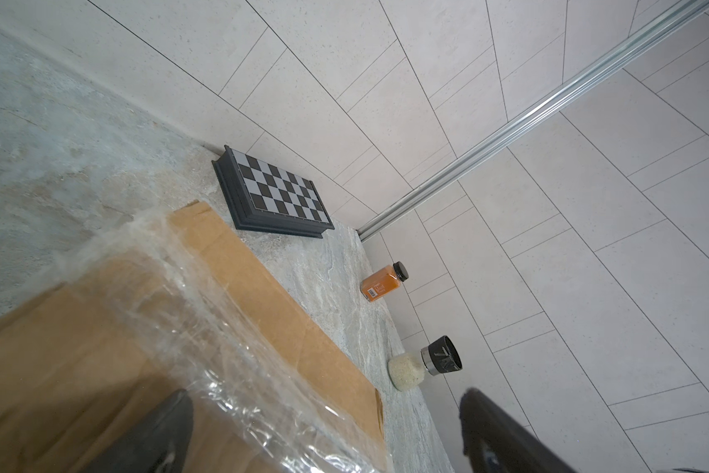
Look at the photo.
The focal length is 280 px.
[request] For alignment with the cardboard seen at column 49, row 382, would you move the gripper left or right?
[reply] Left.
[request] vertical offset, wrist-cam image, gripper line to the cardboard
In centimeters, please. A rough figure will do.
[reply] Up by 2 cm.
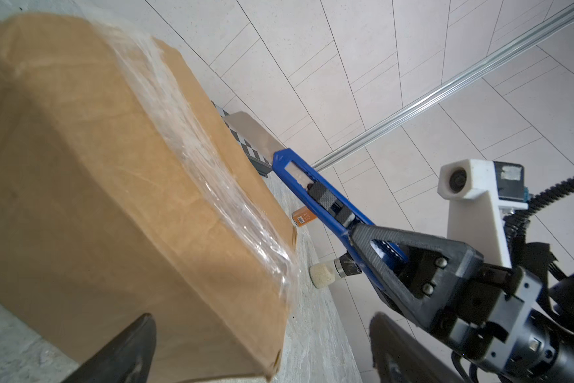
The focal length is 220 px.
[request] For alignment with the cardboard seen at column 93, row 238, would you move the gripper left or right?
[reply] Left.
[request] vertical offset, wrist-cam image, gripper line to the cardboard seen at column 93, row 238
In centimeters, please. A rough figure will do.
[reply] Up by 3 cm.
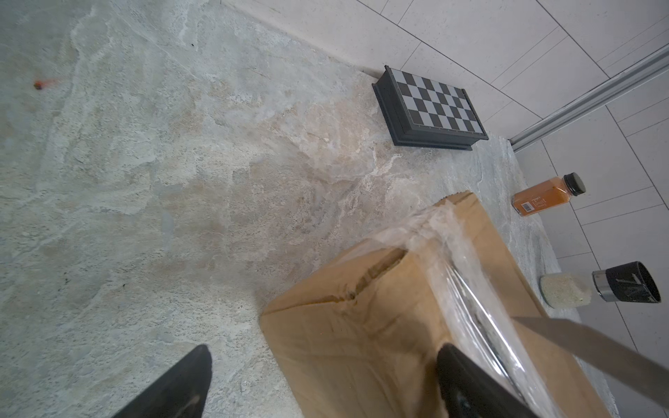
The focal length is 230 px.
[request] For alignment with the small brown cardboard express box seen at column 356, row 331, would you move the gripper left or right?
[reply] Right.
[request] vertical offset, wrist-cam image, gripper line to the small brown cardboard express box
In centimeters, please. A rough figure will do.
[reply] Up by 1 cm.
